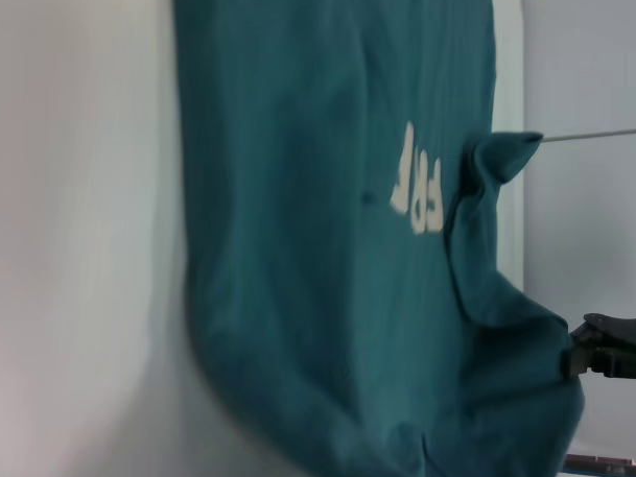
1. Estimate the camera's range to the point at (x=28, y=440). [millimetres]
Close to 132 mm.
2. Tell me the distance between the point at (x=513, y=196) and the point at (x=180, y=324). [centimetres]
I get 67.2 cm.
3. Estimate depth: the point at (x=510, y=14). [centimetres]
79.6 cm or so.
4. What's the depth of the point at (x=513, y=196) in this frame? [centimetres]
Close to 78.6 cm.
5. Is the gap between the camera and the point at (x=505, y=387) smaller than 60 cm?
yes
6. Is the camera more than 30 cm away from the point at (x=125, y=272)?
no
